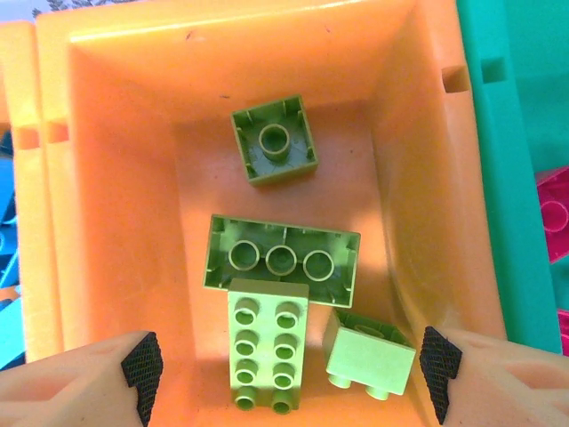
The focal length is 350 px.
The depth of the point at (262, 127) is 0.153 m.
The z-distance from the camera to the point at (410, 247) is 0.133 m.
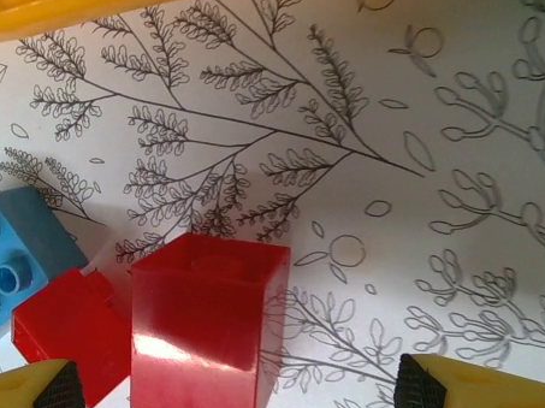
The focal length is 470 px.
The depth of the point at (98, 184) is 0.139 m.
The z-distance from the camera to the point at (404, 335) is 0.127 m.
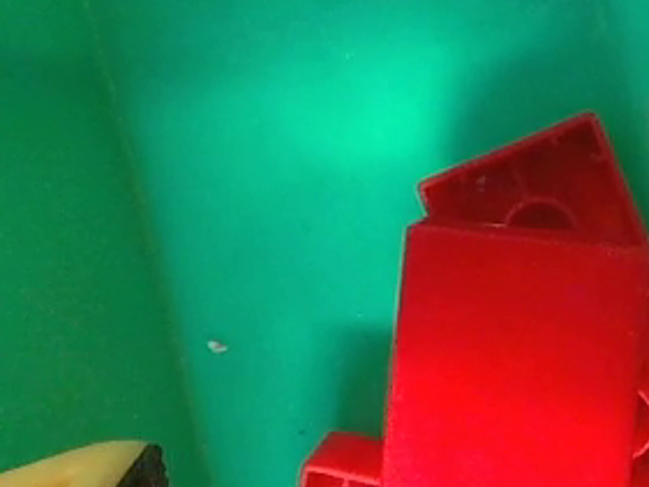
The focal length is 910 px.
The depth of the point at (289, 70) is 0.176 m.
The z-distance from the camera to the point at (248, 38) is 0.178 m.
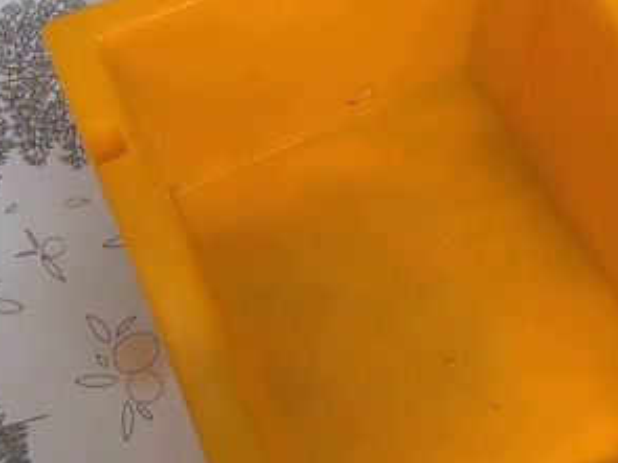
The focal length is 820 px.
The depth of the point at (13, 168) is 0.251 m.
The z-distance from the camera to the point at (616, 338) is 0.218 m.
